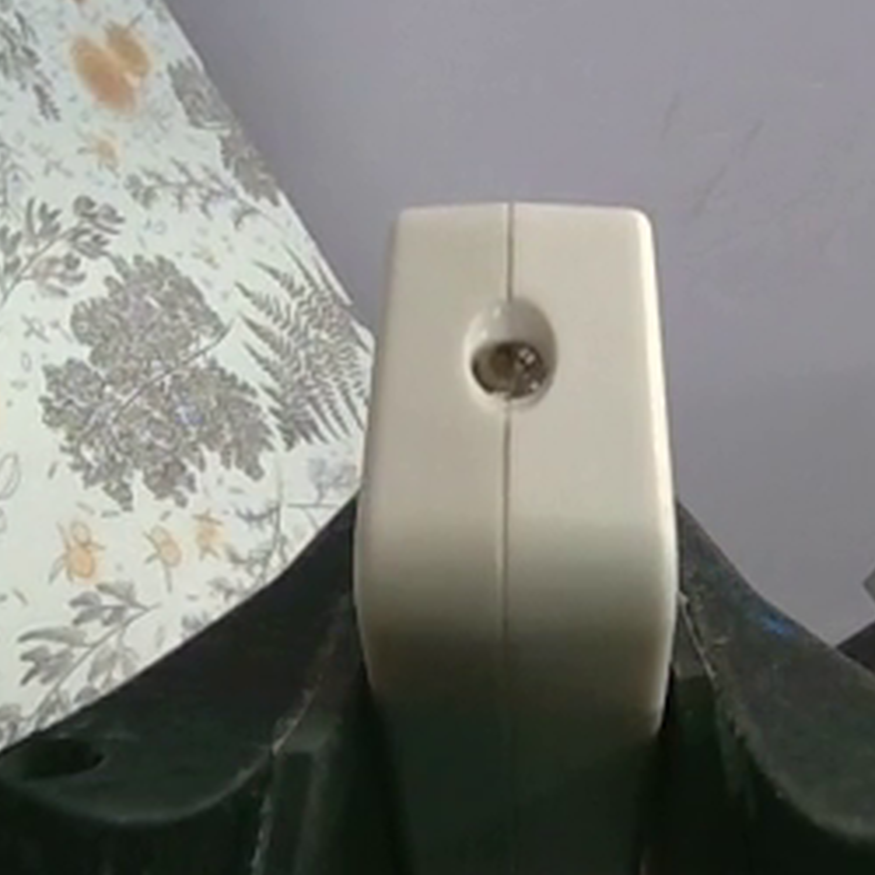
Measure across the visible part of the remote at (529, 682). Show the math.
Actual size ≈ 1.8 cm
Edges: (372, 682), (666, 682)
Size in pixels = 666 - 372 = 294 px
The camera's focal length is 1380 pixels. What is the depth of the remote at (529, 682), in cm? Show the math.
Distance from the camera = focal length * actual size / size in pixels = 1380 * 1.8 / 294 = 8.4 cm
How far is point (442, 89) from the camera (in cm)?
76.5
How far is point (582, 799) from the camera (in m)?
0.095
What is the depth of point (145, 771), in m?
0.072
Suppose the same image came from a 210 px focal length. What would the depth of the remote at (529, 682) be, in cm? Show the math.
Distance from the camera = focal length * actual size / size in pixels = 210 * 1.8 / 294 = 1.3 cm
